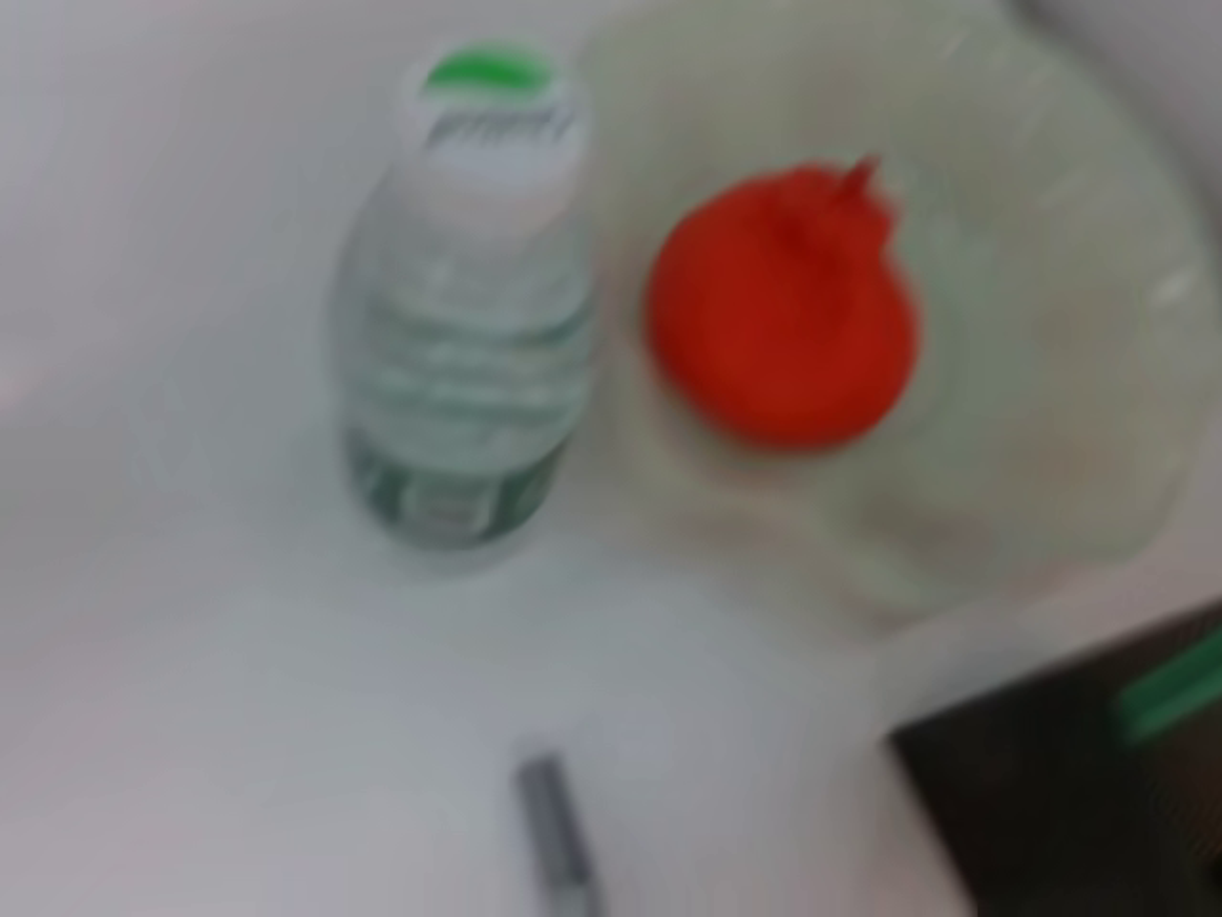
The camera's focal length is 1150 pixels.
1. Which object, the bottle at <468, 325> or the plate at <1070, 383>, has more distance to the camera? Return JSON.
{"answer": "plate"}
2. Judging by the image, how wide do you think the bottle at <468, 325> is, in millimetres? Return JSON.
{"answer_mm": 55}
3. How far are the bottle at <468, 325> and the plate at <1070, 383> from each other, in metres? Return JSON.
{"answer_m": 0.236}
